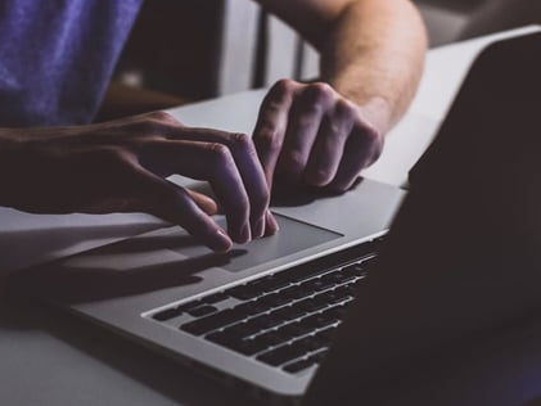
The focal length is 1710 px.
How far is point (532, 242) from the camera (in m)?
1.02
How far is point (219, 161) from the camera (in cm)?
130.4
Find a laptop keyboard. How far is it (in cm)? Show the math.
Location: (279, 310)
Endpoints: (153, 317), (364, 276)
Apparent size = sqrt((364 - 153)**2 + (317 - 276)**2) = 215 px
Physical size ~ 14.5 cm
Depth = focal length * physical size / apparent size = 1710 * 14.5 / 215 = 115.3 cm
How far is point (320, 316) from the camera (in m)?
1.15
